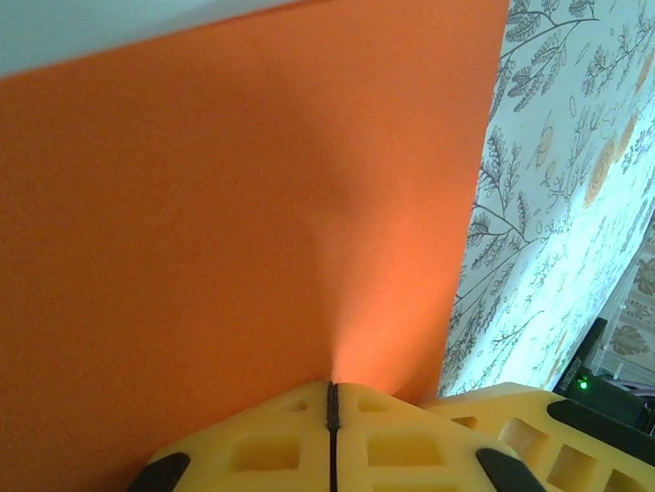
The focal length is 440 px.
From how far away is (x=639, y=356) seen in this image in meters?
0.728

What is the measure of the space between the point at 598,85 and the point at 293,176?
161 mm

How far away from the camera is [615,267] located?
0.440 m

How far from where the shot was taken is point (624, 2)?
0.157 m

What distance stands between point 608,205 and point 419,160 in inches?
10.19

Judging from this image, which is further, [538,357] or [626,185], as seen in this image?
[626,185]

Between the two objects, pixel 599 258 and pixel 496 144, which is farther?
pixel 599 258

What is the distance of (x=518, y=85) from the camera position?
0.114 meters

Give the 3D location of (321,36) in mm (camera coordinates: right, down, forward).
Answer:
(-1, -28, 58)

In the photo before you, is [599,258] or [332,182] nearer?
[332,182]

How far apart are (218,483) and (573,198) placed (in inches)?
7.97

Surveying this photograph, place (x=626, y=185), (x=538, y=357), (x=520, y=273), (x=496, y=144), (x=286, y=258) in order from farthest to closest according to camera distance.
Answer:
(x=626, y=185)
(x=538, y=357)
(x=520, y=273)
(x=496, y=144)
(x=286, y=258)

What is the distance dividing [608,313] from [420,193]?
0.573m

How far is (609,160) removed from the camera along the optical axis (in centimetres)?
23.6

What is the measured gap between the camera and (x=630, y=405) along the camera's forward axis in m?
0.408

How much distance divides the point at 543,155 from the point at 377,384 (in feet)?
0.321

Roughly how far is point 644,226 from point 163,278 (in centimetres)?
61.6

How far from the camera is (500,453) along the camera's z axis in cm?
6.2

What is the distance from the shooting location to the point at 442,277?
0.113 metres

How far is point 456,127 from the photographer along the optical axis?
9.1cm

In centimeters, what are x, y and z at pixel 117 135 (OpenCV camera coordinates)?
(-2.2, -1.1, 4.4)

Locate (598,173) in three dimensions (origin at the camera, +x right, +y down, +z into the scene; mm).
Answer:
(141, -37, 227)

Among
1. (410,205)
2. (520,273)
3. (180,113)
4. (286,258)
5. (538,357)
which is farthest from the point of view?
(538,357)
